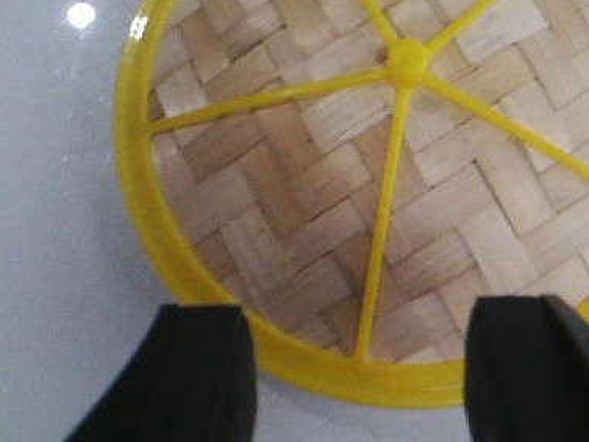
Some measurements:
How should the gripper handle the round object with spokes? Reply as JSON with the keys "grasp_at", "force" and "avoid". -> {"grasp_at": "outer rim", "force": "gentle", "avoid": "pressing on the thin spokes"}
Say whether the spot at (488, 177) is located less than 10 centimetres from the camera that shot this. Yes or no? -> No.
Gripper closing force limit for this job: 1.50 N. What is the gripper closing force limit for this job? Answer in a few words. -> 1.50 N
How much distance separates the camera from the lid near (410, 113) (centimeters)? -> 26 centimetres.
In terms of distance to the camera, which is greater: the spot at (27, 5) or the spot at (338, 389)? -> The spot at (27, 5).
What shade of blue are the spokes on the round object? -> They're yellow, not blue.
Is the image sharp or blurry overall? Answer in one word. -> Blurry
